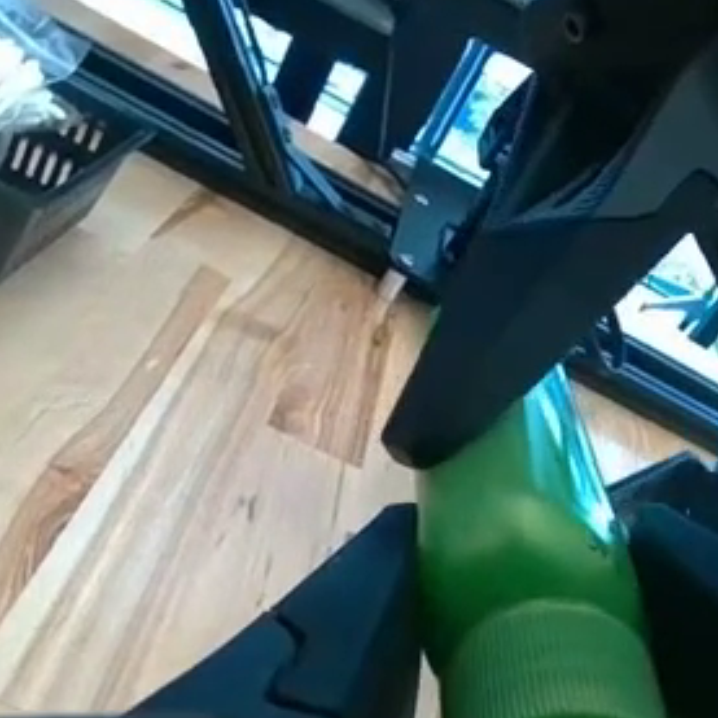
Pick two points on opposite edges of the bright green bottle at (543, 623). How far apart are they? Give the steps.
True span ≈ 2.2 cm
Endpoints: (427, 650), (639, 601)
Span in the image = sqrt((639 - 427)^2 + (650 - 601)^2) = 218 px
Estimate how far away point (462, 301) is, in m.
0.112
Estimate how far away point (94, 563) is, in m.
0.252
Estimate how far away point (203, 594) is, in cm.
26.5
